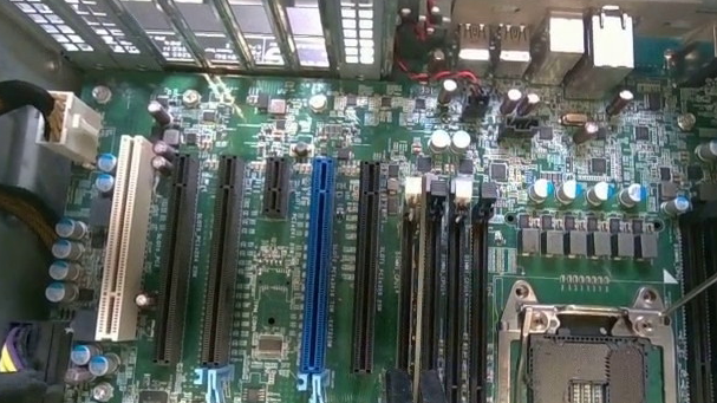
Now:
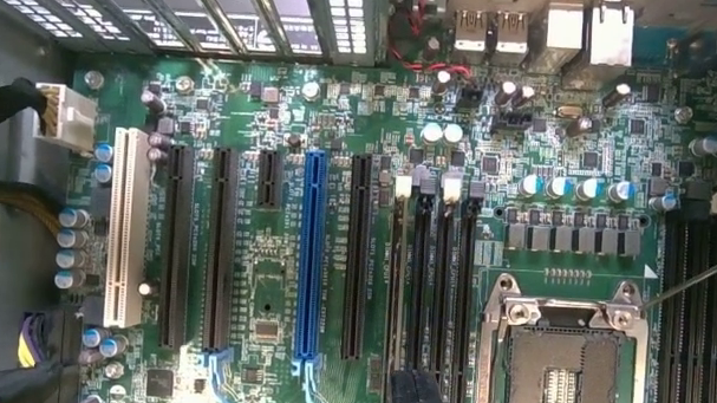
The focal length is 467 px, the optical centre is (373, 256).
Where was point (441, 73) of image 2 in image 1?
[446, 82]
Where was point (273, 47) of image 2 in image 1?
[281, 62]
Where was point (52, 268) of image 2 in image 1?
[44, 281]
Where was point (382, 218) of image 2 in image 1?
[391, 226]
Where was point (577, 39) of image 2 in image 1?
[579, 45]
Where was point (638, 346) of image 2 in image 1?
[665, 355]
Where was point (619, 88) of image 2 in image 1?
[622, 94]
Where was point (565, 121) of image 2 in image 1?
[571, 128]
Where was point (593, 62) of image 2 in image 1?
[597, 64]
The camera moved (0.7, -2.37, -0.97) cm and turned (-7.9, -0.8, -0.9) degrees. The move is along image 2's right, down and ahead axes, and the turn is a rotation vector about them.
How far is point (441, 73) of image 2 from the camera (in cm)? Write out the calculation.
Match in image 1: (446, 82)
Lens distortion: small
With the camera's turn undone = (446, 82) rotated by (7.9, 0.8, 0.9) degrees = (461, 5)
Parallax in y = 5 - 73 = -68 px
Pixels from centre = 5 - 256 = -251 px
Depth = (focal length · move down - pixels from centre · move ahead) / parallax = (467 · (-2.37) - (-251) · (-0.97)) / (-68) = (-1106.79 - 243.47) / (-68) = -1350.26 / (-68) = 19.9 cm
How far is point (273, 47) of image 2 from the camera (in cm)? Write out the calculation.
Match in image 1: (281, 62)
Lens distortion: small
With the camera's turn undone = (281, 62) rotated by (7.9, 0.8, 0.9) degrees = (285, -19)
Parallax in y = -19 - 47 = -66 px
Pixels from centre = -19 - 256 = -275 px
Depth = (focal length · move down - pixels from centre · move ahead) / parallax = (467 · (-2.37) - (-275) · (-0.97)) / (-66) = (-1106.79 - 266.75) / (-66) = -1373.54 / (-66) = 20.8 cm
